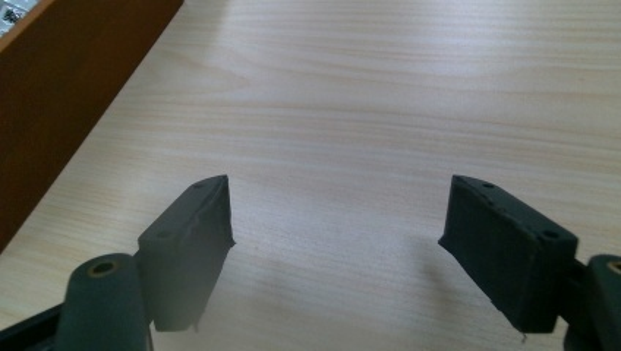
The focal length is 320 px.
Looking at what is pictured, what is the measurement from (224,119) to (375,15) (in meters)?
0.111

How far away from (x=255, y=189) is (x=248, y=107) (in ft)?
0.160

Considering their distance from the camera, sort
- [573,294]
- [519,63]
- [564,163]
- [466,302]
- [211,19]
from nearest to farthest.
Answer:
[573,294] → [466,302] → [564,163] → [519,63] → [211,19]

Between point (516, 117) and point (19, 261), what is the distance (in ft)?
0.762

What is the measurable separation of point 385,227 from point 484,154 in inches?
2.22

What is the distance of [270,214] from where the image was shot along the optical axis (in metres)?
0.137

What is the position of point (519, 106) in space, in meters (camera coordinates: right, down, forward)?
(0.099, -0.033, 0.150)

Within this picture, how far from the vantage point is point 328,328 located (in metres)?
0.113

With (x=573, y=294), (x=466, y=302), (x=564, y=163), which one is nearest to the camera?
(x=573, y=294)

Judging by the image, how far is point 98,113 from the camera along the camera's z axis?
0.173 meters

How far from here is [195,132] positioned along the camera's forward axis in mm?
163

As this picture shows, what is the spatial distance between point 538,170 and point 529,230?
3.38 inches

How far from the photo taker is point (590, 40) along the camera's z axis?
0.165 metres

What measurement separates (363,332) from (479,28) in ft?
0.561

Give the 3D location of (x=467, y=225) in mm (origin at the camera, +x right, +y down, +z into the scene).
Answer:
(43, 14, 85)

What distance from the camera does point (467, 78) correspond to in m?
0.162

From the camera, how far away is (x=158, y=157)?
158mm

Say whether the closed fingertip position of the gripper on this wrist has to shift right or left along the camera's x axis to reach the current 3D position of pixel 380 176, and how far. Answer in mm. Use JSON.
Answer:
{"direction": "right", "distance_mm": 22}

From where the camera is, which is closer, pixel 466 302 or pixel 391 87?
pixel 466 302

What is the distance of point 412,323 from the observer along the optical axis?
11.1cm

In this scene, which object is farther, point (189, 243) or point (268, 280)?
point (268, 280)

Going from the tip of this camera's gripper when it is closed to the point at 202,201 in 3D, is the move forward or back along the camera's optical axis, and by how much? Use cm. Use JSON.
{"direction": "back", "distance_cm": 3.3}

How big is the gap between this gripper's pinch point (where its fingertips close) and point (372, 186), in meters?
0.032

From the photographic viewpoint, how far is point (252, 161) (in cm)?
15.1

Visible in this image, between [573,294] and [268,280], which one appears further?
[268,280]

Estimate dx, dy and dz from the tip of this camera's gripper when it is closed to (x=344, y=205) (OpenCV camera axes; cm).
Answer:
(0.6, 0.6, 2.3)

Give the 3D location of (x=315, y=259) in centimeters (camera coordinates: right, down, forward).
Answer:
(0.2, 3.3, 12.6)
